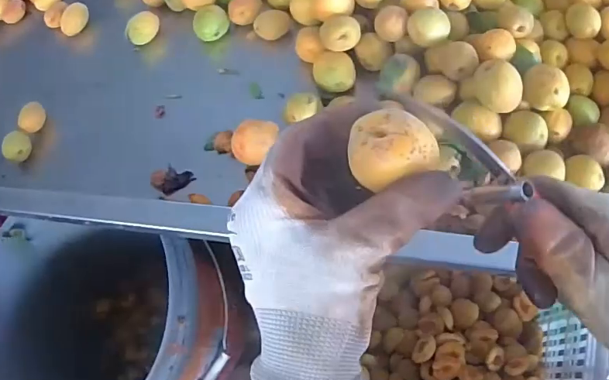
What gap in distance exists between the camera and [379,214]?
0.208 meters

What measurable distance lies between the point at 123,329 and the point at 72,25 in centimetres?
51.2

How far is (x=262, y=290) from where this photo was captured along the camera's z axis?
0.216m

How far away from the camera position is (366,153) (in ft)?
0.730

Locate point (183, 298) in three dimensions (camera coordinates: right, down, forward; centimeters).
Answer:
(-13.1, 11.0, 48.6)

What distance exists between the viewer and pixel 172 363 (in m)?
0.464

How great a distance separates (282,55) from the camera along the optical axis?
530 millimetres

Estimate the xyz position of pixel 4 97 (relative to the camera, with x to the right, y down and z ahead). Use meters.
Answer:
(-0.461, -0.157, 0.612)

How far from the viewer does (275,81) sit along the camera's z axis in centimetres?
51.4

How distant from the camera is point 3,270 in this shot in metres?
0.599

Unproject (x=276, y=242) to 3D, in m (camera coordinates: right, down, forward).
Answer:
(-0.013, 0.024, 0.216)

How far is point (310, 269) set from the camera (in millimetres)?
207

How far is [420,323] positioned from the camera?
0.699 metres
